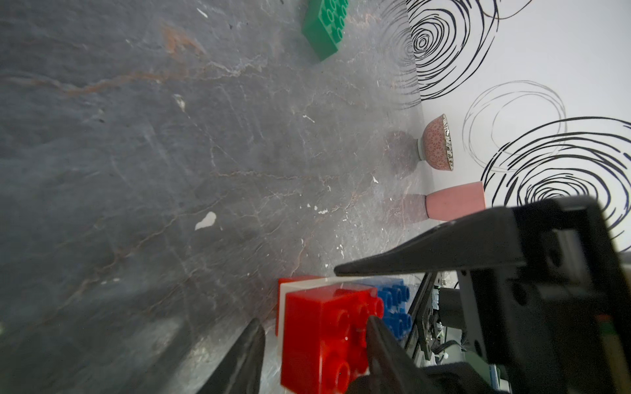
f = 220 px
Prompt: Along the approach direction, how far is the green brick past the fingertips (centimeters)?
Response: 16.5 centimeters more.

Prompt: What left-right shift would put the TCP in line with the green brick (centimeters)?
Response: Around 0.9 centimeters to the right.

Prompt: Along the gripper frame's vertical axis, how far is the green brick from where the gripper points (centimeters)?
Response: Around 12.5 centimeters up, I think.

